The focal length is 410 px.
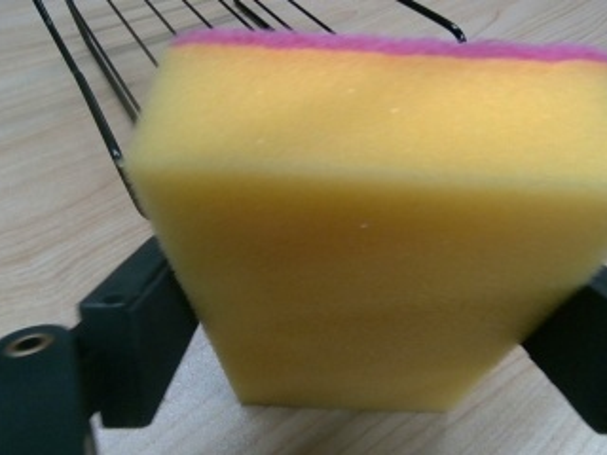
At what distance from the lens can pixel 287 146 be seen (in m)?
0.046

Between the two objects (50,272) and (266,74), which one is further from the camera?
(50,272)

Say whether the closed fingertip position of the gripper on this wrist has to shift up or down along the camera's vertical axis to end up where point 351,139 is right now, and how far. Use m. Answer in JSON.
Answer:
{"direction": "up", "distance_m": 0.017}

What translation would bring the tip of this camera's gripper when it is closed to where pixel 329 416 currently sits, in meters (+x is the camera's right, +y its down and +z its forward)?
(-0.003, 0.054, 0.020)

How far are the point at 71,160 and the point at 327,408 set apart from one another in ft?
0.549

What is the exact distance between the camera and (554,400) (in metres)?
0.136

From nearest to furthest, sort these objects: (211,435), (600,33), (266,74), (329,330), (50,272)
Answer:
(266,74)
(329,330)
(211,435)
(50,272)
(600,33)

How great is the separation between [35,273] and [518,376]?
18.6 centimetres

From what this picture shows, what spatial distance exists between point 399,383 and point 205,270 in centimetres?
6.0

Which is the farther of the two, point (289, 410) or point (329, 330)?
point (289, 410)

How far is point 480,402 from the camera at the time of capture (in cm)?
13.6

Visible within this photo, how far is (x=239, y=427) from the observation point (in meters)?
0.132

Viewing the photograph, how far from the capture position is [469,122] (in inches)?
1.87

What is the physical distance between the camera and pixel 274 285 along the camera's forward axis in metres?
0.063

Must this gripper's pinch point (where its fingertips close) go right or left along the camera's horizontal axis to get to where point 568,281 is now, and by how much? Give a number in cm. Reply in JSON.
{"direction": "right", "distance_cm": 2.7}

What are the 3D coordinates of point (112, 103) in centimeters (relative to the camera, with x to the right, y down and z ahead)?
(-10.5, -6.9, 22.9)

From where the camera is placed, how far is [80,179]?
196 mm

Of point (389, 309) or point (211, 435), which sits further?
point (211, 435)

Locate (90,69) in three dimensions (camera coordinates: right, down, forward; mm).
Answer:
(-128, -95, 248)

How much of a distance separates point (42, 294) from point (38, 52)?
0.181m

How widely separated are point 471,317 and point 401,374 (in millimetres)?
29

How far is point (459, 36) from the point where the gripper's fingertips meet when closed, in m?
0.115

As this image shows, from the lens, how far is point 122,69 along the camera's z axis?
24.8 cm

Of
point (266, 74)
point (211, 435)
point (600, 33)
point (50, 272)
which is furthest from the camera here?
point (600, 33)

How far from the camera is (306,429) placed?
13.1 centimetres

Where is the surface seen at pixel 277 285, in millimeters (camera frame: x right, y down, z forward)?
(-4, 9, 63)

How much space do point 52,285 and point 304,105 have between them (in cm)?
15.5
